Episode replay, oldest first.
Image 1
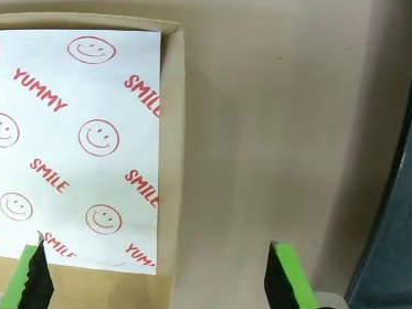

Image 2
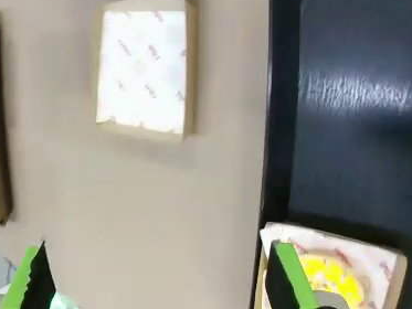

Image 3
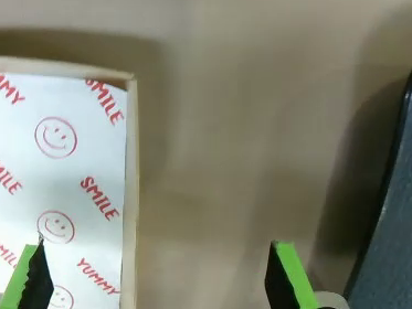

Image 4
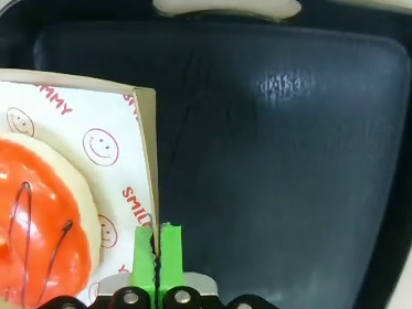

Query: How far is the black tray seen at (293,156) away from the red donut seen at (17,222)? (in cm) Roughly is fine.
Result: 18 cm.
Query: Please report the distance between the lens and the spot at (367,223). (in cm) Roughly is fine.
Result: 28 cm.
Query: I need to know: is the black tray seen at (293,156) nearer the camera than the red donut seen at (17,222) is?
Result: No.
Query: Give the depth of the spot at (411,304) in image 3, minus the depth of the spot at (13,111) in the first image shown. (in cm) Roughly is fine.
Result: 3 cm.
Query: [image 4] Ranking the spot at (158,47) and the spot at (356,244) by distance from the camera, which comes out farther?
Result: The spot at (356,244).
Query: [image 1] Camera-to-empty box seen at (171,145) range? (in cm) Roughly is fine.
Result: 17 cm.
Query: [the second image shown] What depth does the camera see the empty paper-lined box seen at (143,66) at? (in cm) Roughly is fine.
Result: 43 cm.
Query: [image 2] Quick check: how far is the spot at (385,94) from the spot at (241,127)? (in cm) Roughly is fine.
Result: 14 cm.
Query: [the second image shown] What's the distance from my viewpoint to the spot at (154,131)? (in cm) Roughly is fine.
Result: 44 cm.
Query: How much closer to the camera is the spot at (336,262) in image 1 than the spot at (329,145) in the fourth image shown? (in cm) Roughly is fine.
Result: 6 cm.
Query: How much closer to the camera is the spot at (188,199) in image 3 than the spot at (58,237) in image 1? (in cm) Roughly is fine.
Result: 3 cm.
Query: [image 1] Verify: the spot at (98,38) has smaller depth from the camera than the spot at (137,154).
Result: Yes.
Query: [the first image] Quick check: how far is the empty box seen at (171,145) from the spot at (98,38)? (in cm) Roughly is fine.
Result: 5 cm.
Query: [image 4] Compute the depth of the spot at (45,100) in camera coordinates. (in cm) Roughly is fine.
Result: 14 cm.
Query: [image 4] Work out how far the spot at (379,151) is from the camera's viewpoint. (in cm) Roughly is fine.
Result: 26 cm.
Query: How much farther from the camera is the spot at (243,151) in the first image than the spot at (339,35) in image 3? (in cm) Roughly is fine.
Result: 3 cm.
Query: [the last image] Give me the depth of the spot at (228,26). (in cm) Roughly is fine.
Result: 23 cm.
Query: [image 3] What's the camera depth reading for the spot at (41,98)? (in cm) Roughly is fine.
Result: 14 cm.
